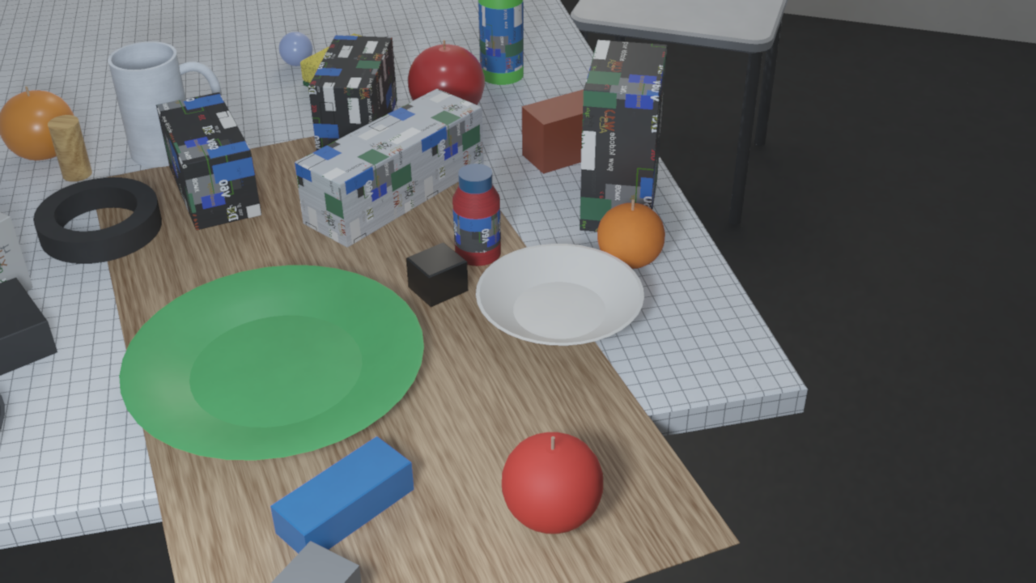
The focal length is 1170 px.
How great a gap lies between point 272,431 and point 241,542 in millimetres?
103

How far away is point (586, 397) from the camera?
925 millimetres

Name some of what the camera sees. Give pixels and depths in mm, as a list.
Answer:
- mug (150, 93): 1162 mm
- plate (559, 294): 1026 mm

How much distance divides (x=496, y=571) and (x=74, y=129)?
2.185 feet

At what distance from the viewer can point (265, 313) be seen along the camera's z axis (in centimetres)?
100.5

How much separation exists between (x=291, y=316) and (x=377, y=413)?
0.17 metres

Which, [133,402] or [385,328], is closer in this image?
[133,402]

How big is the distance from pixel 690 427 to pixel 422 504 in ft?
0.76

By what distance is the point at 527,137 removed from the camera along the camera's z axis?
1.20 metres

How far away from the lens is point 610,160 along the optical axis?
1061 mm

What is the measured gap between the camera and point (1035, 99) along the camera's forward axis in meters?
3.18

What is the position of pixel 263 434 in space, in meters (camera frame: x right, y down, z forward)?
(-0.192, 0.108, 0.883)

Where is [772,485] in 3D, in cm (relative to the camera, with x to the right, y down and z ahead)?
(44.7, 34.1, 205.7)

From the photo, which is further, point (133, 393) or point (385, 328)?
point (385, 328)

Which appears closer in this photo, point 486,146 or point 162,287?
point 162,287

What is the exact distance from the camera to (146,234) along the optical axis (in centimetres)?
109.5

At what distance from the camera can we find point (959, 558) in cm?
192.4

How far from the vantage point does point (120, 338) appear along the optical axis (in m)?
0.99
